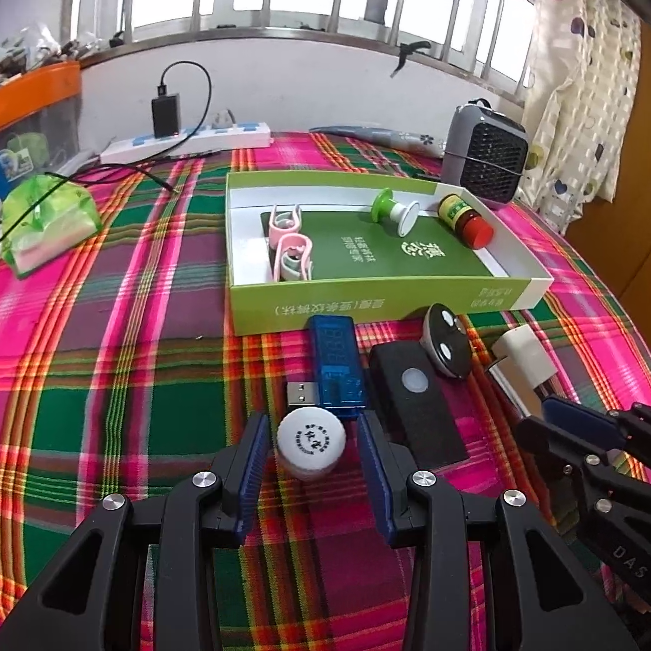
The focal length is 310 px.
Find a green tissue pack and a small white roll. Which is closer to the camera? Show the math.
Green tissue pack: pixel (64, 220), depth: about 17.7 cm
Small white roll: pixel (312, 439), depth: about 11.0 cm
Compare the depths: 11.0 < 17.7
Closer to the camera: small white roll
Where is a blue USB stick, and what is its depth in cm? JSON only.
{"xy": [337, 389], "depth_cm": 13.3}
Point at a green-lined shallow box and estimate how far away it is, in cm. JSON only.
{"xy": [510, 279], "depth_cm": 17.1}
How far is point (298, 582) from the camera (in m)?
0.092
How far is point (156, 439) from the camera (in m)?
0.122
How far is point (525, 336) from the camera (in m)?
0.161
